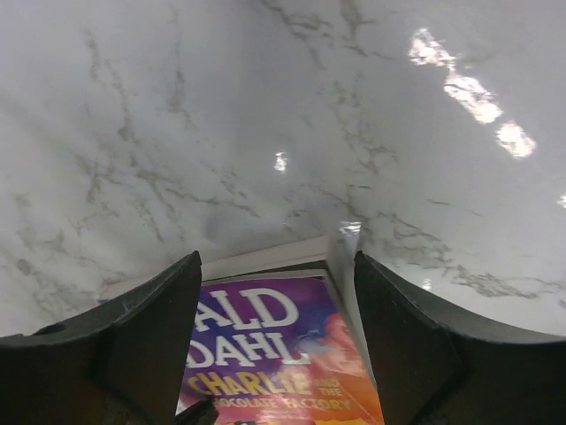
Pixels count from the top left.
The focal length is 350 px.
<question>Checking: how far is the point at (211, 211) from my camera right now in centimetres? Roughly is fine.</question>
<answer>It's 15 cm away.</answer>
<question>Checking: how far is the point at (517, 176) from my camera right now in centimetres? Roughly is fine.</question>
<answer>It's 12 cm away.</answer>
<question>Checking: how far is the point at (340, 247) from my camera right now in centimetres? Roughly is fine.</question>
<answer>It's 15 cm away.</answer>
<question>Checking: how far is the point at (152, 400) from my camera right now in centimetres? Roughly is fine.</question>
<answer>It's 9 cm away.</answer>
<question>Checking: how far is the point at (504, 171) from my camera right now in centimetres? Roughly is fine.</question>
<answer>It's 12 cm away.</answer>
